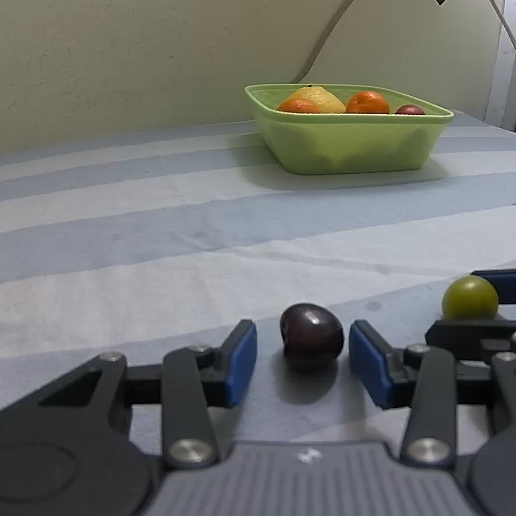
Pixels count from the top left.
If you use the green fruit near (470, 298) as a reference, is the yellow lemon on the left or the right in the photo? left
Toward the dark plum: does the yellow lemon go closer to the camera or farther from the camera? closer
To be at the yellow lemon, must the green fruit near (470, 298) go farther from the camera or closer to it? farther
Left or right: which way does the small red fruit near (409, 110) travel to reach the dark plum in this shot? left
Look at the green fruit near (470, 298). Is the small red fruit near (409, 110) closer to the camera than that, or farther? farther
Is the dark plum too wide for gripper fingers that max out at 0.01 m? yes
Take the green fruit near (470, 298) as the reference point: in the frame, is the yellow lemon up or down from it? up
